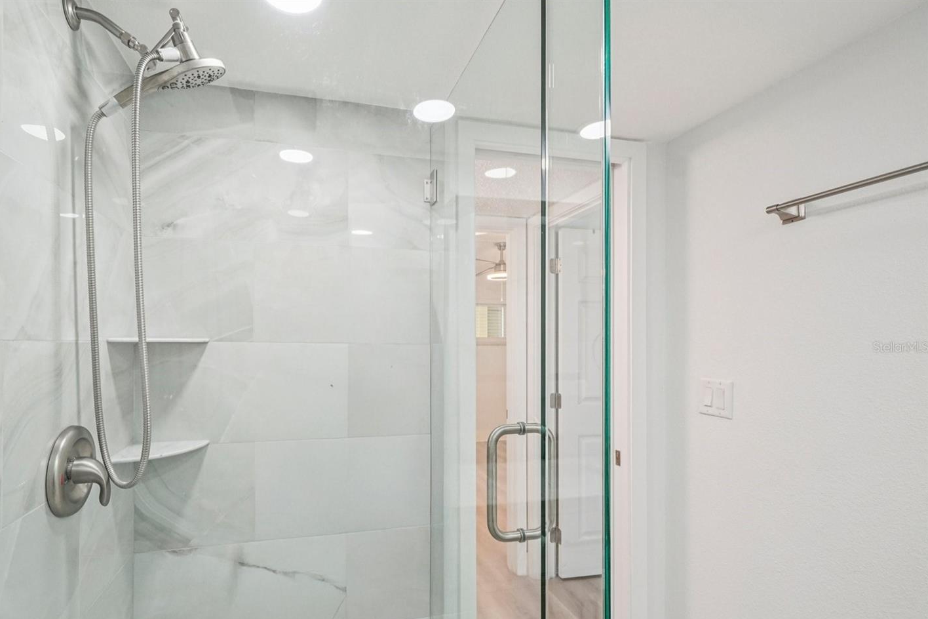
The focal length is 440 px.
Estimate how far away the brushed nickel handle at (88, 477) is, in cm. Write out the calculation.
Endpoints: (67, 464), (110, 496)
Physical size: about 11.3 cm
Size in pixels = sqrt((110 - 67)^2 + (496 - 464)^2) = 54 px
Distance from the camera = focal length * physical size / size in pixels = 440 * 11.3 / 54 = 92.1 cm
